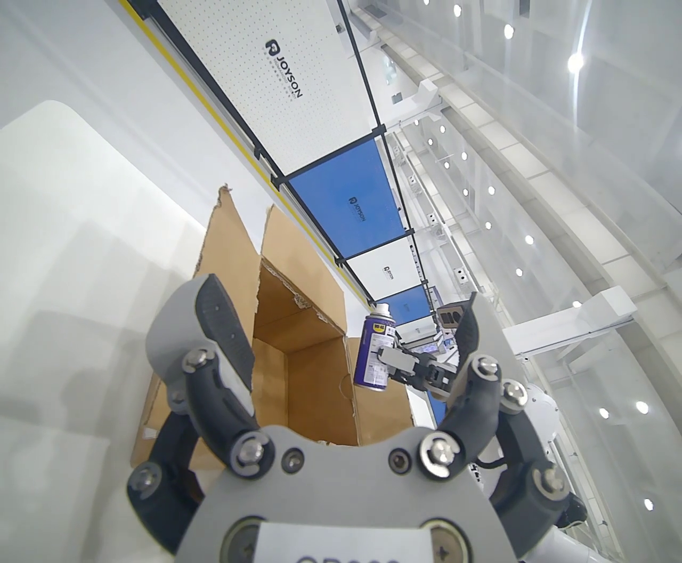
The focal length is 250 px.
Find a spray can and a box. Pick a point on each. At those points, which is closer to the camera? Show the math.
Spray can: pixel (380, 327), depth ≈ 34.7 cm
Box: pixel (287, 299), depth ≈ 44.1 cm
Depths: 34.7 < 44.1
Answer: spray can
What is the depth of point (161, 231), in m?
0.405
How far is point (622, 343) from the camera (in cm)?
444.7
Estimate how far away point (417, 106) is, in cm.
668.8
